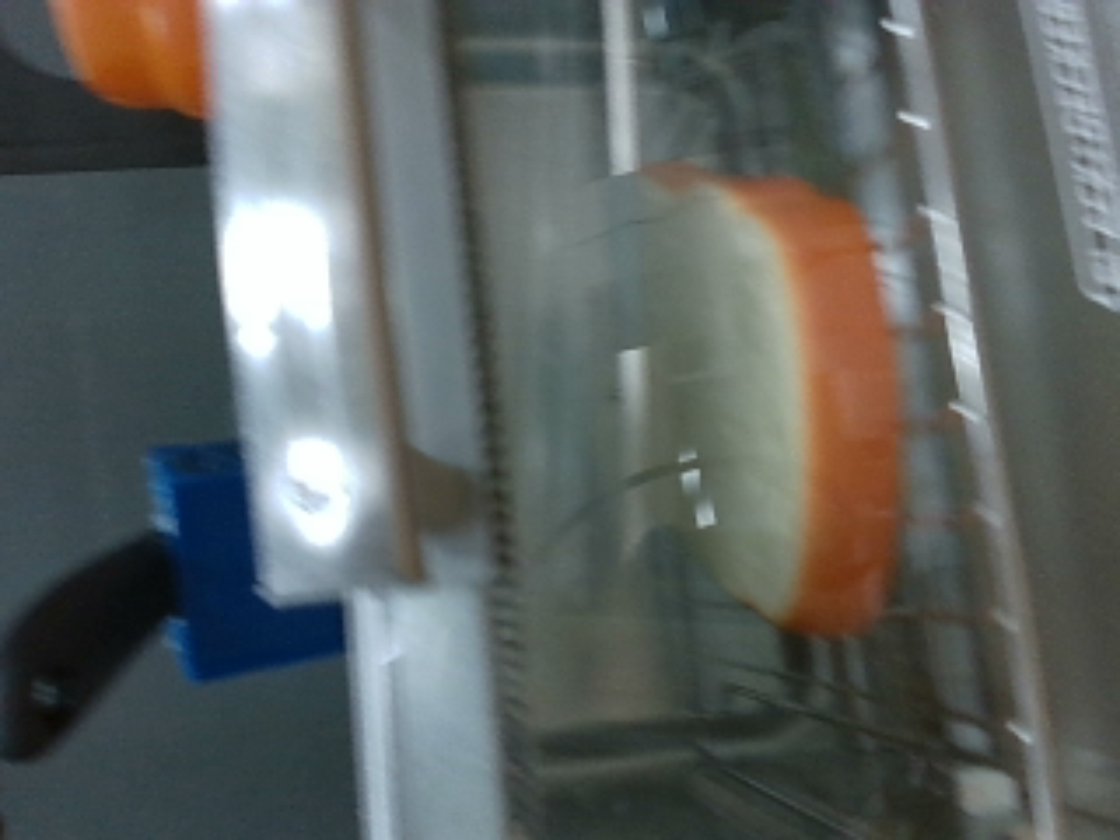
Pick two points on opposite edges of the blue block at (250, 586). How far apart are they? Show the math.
True size ≈ 5.5 cm
Edges: (232, 446), (260, 665)
Size in pixels = √((260 - 232)² + (665 - 446)²) = 221 px
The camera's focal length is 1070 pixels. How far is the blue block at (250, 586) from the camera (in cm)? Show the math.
Distance = focal length × true size / size in pixels = 1070 × 5.5 / 221 = 26.6 cm
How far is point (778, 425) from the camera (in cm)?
22.5
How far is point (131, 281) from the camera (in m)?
0.50
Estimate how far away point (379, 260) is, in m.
0.15
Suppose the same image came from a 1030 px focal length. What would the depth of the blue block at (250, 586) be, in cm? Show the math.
Distance = focal length × true size / size in pixels = 1030 × 5.5 / 221 = 25.6 cm
